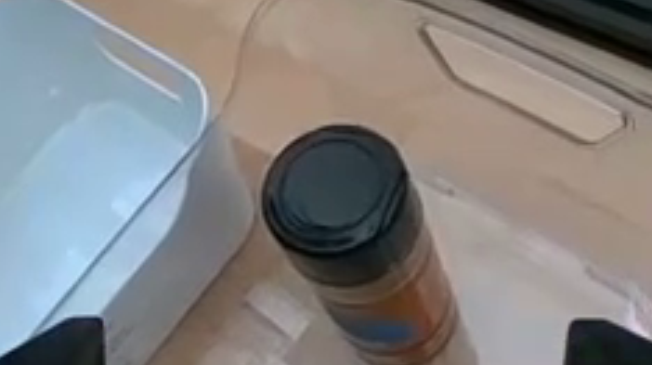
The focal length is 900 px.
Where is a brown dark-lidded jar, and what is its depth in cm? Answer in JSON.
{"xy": [355, 252], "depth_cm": 26.0}
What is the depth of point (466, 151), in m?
0.380
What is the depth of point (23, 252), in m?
0.429
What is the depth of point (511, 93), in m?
0.386
